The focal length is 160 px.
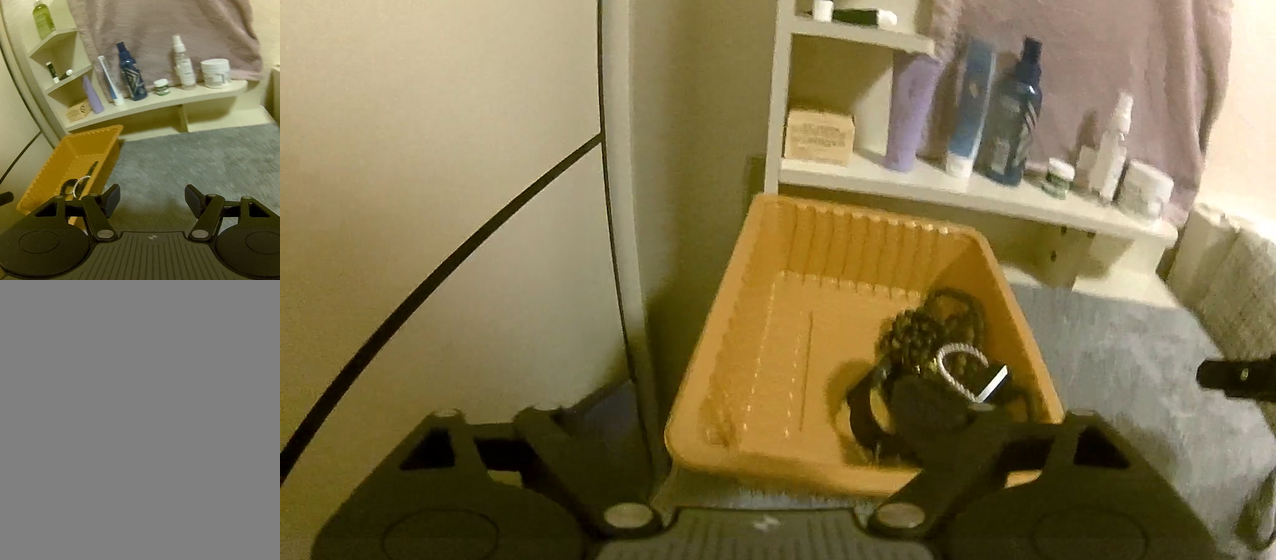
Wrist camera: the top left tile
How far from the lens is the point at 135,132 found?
0.47 m

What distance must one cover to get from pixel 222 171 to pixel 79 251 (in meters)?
0.28

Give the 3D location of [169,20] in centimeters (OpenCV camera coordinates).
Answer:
(6.0, -28.1, 29.2)

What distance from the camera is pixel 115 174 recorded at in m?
0.35

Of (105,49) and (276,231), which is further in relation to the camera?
(105,49)

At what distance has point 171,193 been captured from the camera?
0.27 meters

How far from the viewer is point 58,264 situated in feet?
0.11

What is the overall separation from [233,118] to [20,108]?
0.70 m

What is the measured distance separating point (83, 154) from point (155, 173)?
0.814ft

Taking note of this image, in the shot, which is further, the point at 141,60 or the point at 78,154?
the point at 78,154

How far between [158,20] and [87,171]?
413 millimetres

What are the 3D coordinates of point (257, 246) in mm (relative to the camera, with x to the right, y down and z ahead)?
(41, 38, 36)

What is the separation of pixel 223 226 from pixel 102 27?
0.48 meters

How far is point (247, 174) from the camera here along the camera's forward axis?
0.23 meters

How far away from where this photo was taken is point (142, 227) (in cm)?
23.6

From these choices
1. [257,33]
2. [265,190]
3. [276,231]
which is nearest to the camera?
[276,231]

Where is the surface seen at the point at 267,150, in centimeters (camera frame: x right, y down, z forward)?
(26.1, 1.8, 25.3)

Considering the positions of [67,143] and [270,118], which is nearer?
[270,118]

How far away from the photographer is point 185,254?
4.1 cm

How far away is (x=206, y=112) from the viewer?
435 mm

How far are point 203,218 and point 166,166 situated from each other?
26.4 cm

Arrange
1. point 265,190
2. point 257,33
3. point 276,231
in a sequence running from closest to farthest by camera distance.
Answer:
point 276,231 → point 265,190 → point 257,33

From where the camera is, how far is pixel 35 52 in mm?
315
